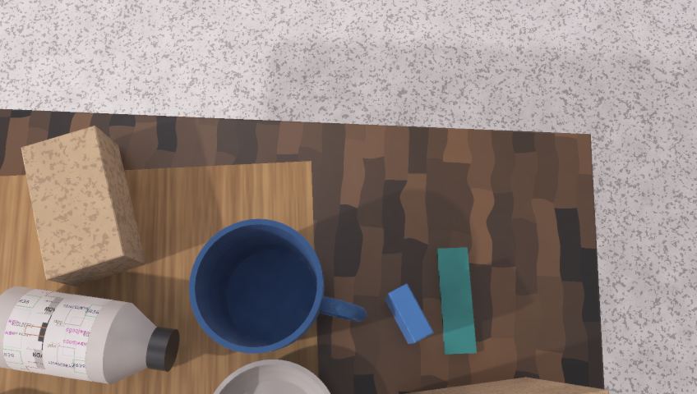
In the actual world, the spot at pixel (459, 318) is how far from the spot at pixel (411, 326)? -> 67 millimeters
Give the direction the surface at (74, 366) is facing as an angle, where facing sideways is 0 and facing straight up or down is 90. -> 48°
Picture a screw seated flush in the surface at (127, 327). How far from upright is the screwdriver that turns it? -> 44°
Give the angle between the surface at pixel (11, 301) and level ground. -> 37°
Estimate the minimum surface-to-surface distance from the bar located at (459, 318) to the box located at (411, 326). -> 14 millimeters
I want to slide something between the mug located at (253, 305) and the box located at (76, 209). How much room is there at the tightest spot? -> 60 millimeters
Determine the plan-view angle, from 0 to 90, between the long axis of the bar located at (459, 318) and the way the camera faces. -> 1°
